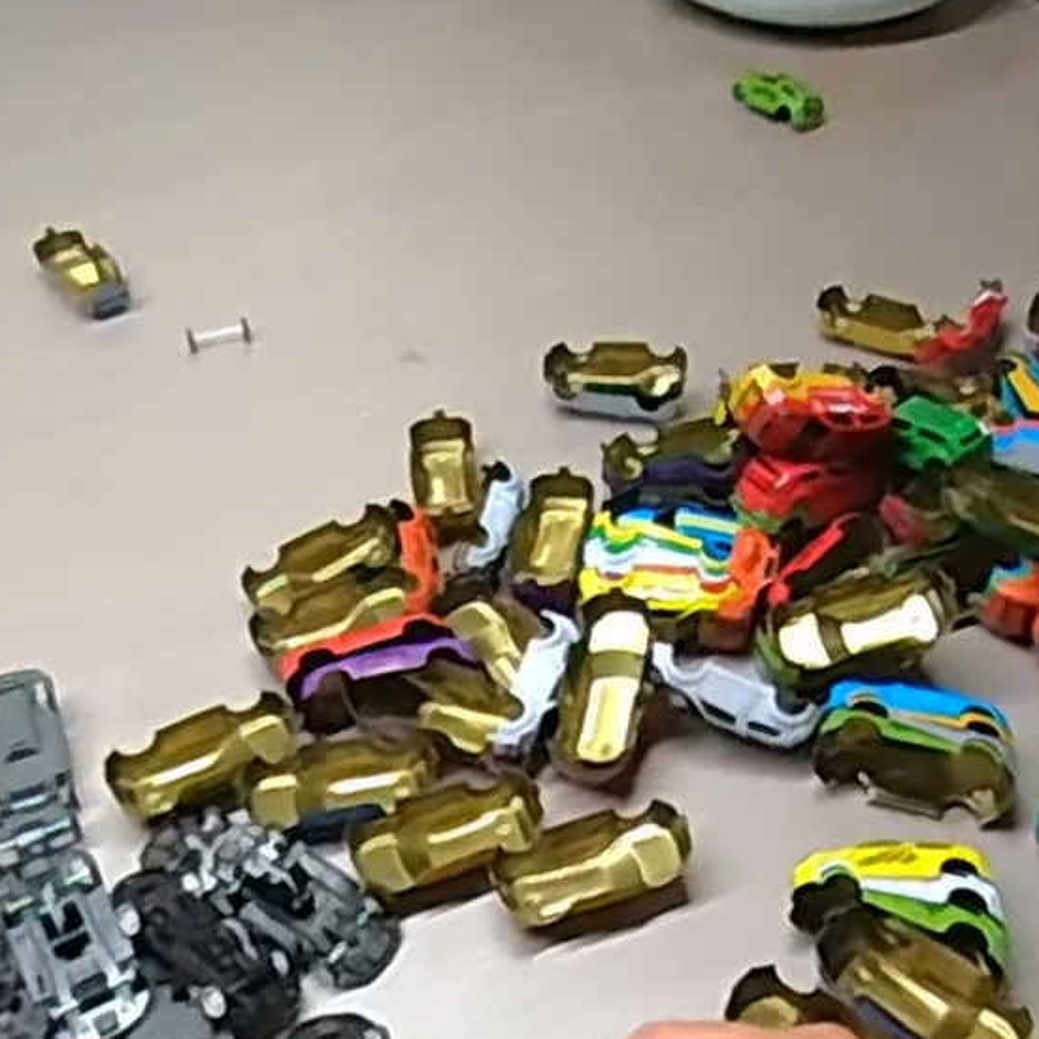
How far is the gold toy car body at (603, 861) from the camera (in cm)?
44.3
